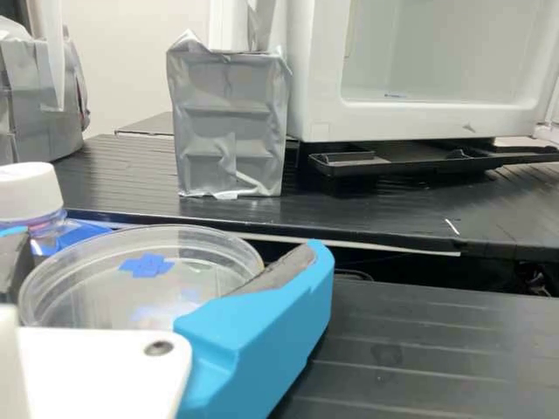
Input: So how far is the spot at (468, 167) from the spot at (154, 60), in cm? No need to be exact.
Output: 91 cm.
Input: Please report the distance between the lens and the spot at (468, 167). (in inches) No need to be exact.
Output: 15 in.
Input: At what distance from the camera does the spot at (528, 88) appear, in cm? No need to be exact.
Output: 46 cm.
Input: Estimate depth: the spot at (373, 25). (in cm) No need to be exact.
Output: 64 cm.
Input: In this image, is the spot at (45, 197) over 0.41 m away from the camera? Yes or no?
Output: No.
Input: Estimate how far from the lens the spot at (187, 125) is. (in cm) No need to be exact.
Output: 30 cm.
